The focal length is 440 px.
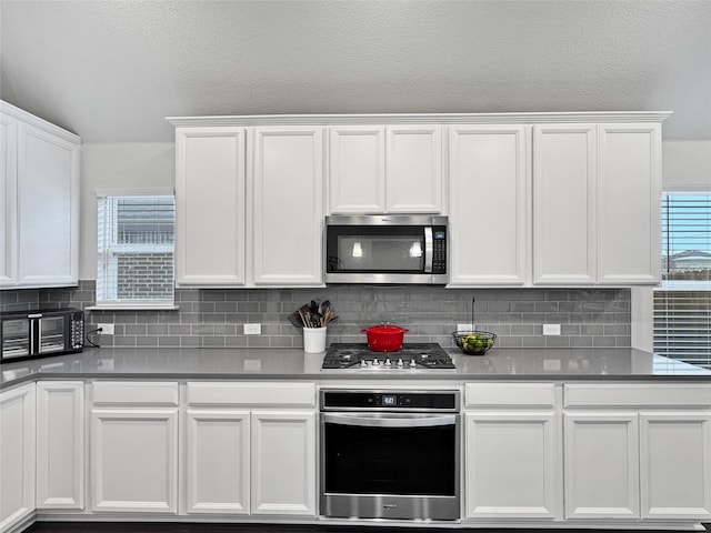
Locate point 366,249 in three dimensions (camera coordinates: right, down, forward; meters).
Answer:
(0.07, -0.11, 2.82)

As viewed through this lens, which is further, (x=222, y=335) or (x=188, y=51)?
(x=222, y=335)

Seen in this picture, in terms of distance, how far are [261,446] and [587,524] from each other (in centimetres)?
189

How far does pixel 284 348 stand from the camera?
326 cm

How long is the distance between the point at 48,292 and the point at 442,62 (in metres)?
3.23

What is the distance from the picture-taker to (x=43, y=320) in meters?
2.85

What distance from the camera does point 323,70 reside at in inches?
109

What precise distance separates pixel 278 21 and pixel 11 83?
6.24ft

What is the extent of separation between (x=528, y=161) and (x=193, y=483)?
2802 mm

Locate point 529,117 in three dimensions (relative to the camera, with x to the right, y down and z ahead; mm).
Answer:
(1112, -955, 2826)

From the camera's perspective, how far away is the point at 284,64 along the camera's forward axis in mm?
2752

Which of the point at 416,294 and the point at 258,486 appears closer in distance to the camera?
the point at 258,486

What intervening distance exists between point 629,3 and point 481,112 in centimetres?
96

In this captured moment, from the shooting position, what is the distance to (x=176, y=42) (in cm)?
264

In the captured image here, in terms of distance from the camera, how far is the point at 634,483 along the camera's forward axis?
8.11 feet

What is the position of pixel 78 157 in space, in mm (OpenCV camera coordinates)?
(-2032, -802, 3240)

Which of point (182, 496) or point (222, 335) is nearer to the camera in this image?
point (182, 496)

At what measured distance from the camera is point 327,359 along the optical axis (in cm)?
275

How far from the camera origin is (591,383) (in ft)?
8.16

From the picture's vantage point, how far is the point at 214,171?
2.88m

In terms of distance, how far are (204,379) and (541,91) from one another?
2.76 meters
